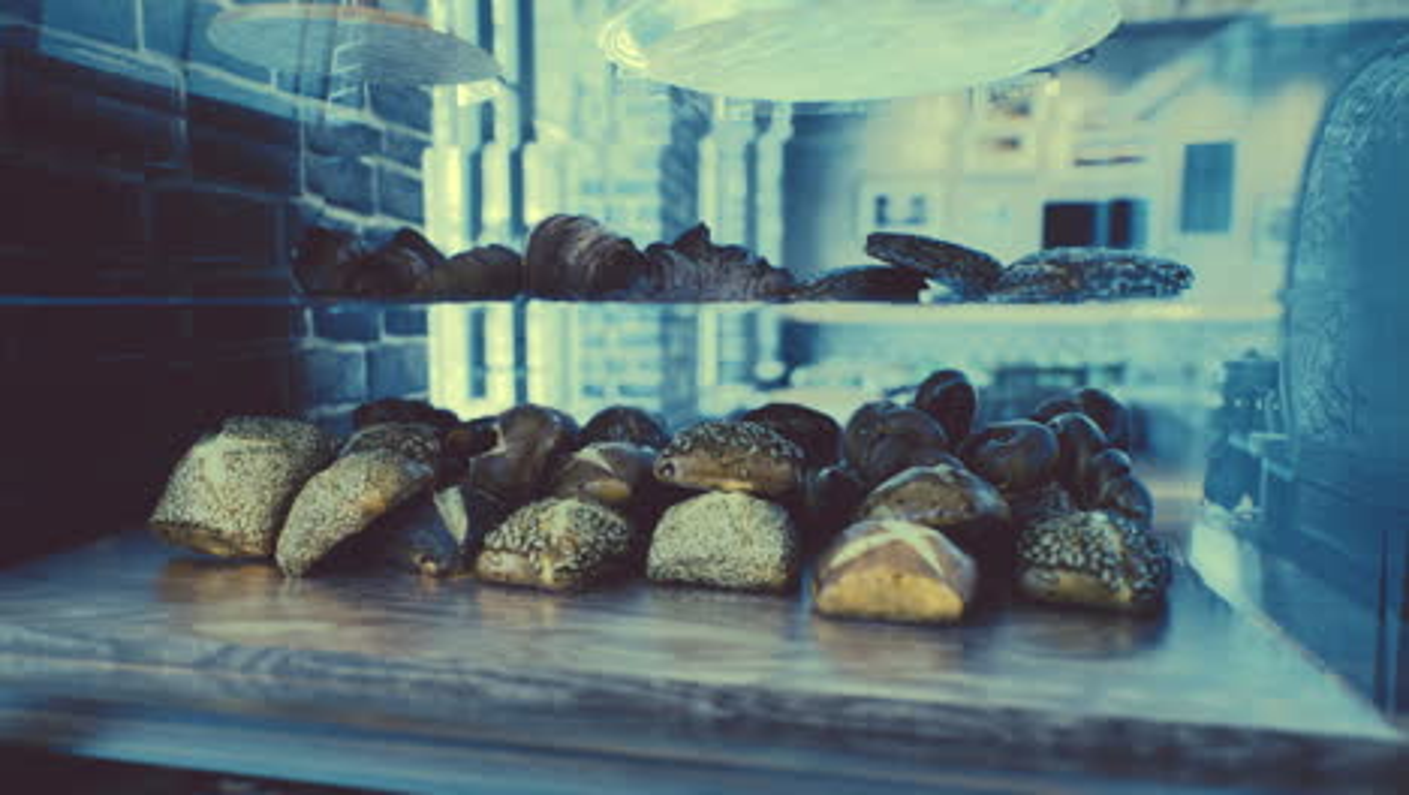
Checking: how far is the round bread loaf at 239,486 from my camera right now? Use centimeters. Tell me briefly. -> The round bread loaf at 239,486 sits about 62 centimetres away.
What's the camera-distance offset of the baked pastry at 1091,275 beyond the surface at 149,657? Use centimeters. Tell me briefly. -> By about 9 centimetres.
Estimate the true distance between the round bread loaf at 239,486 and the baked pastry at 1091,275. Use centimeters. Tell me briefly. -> Close to 56 centimetres.
